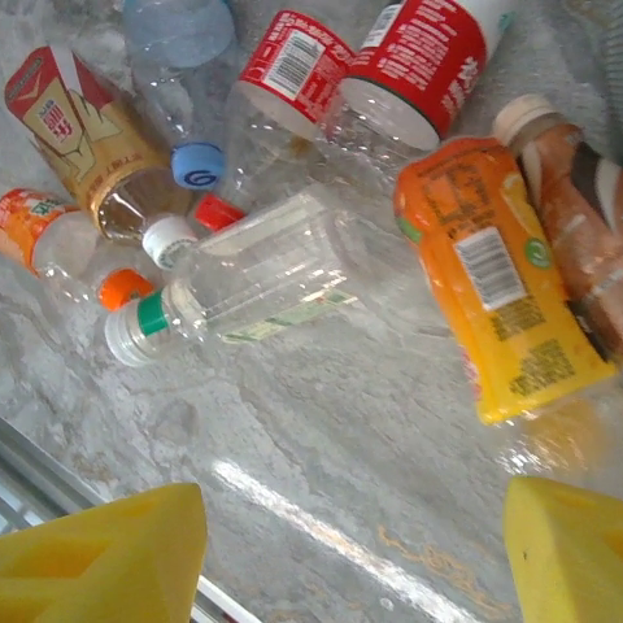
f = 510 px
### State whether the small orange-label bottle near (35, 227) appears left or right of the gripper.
Left.

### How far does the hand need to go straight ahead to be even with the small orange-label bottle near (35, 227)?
9.9 in.

